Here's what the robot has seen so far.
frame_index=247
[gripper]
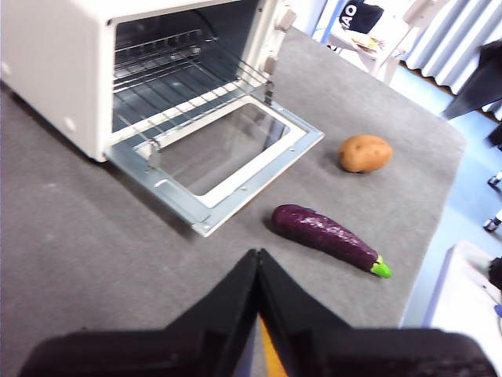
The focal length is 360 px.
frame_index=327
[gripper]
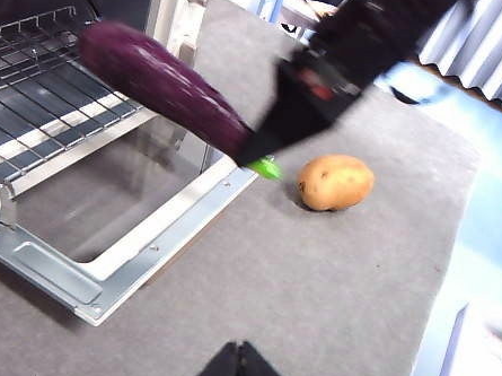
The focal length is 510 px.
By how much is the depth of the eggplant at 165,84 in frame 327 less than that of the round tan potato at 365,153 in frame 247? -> 228 mm.
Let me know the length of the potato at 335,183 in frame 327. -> Around 89 mm.
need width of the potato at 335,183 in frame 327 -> Around 63 mm.
